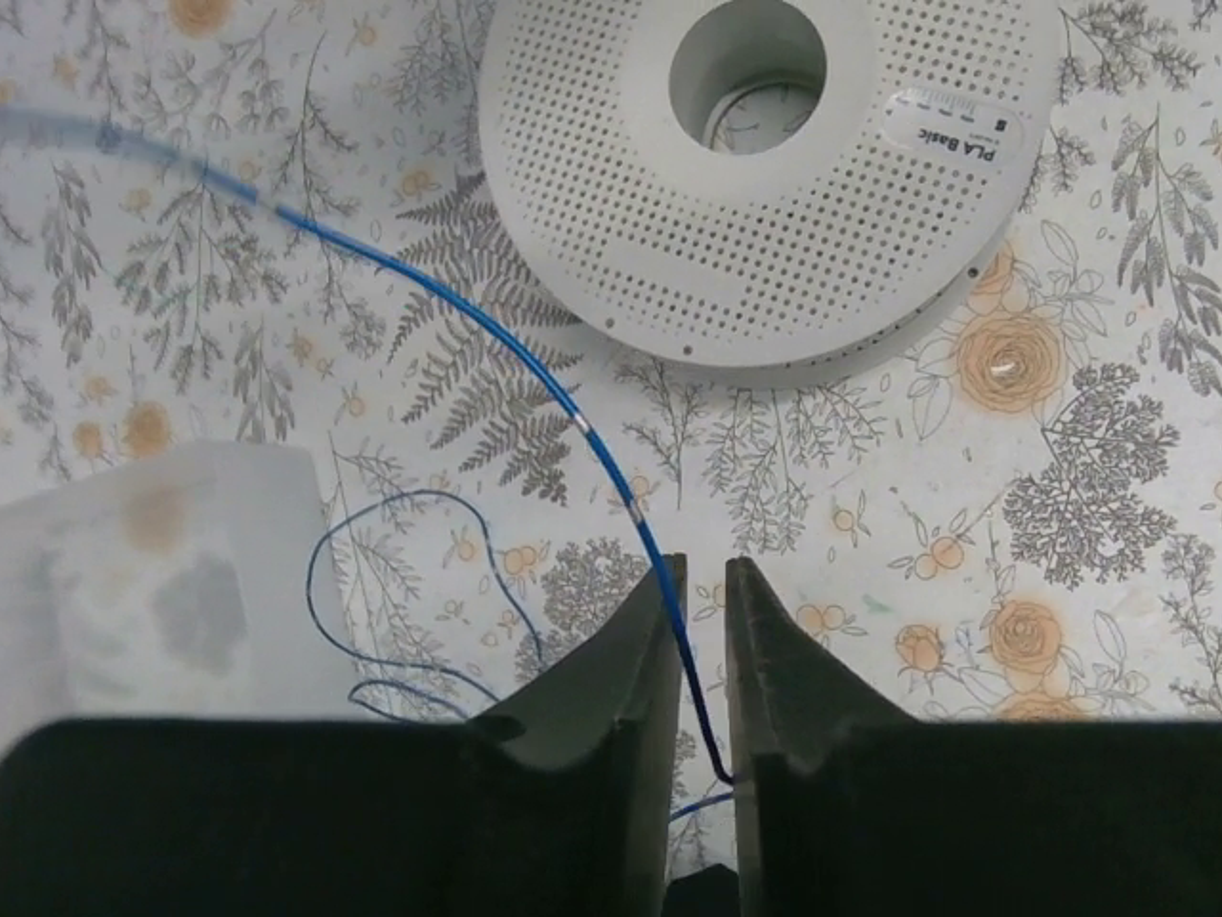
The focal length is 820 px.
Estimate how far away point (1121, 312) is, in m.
0.31
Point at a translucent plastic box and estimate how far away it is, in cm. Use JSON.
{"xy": [115, 591], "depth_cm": 41.5}
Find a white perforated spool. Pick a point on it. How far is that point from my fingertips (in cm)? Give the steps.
Where the fingertips would meet: at (706, 570), depth ≈ 14.9 cm
White perforated spool: at (751, 262), depth ≈ 27.5 cm
Ahead = object depth - fingertip depth = 27.5 - 14.9 = 12.6 cm
Right of the fingertips ≈ 1.3 cm
Down from the fingertips ≈ -8.7 cm
Straight-line distance = sqrt(ahead^2 + right^2 + down^2) = sqrt(12.6^2 + 1.3^2 + (-8.7)^2) = 15.4 cm
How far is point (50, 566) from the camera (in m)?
0.42
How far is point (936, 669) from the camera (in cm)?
32.2
